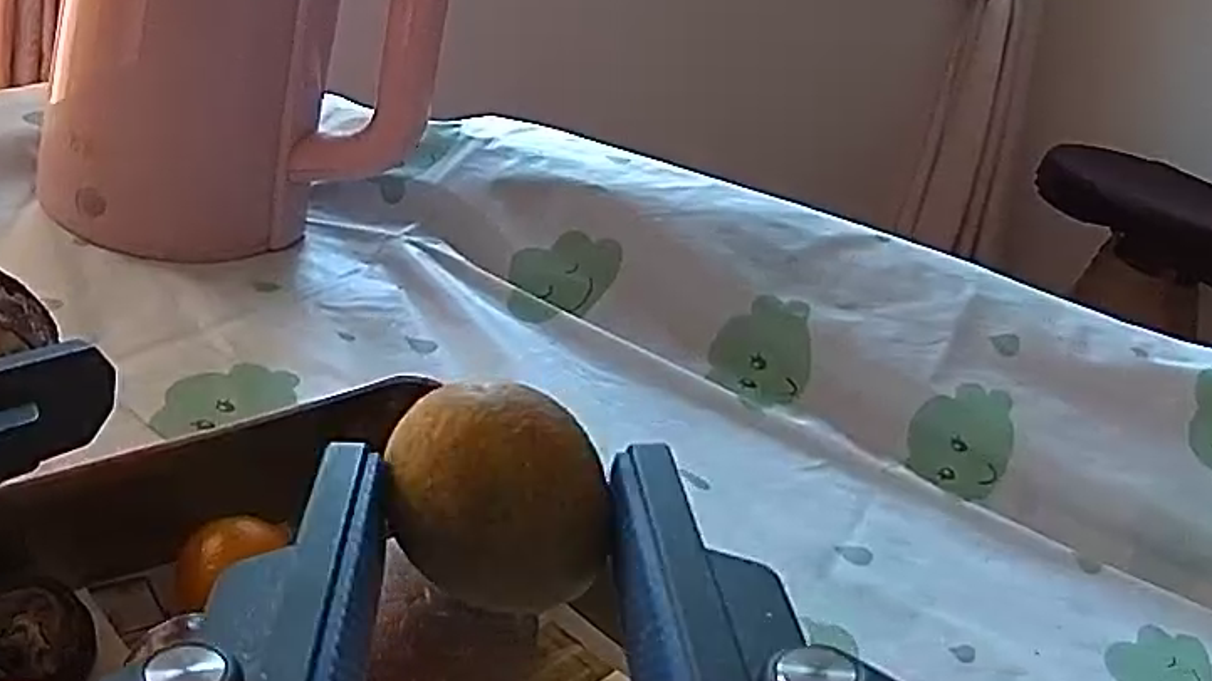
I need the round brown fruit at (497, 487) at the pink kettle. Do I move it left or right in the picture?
left
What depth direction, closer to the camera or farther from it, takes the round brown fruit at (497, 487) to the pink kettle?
farther
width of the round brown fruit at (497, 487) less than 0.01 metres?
Nope.
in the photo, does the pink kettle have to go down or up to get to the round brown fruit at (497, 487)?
down
